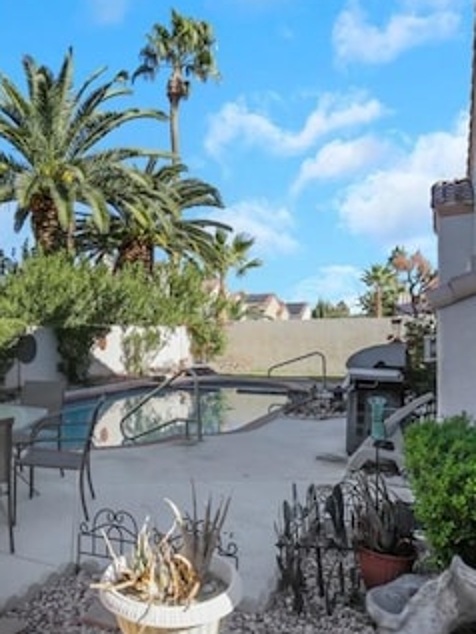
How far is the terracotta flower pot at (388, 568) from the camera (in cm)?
377.0
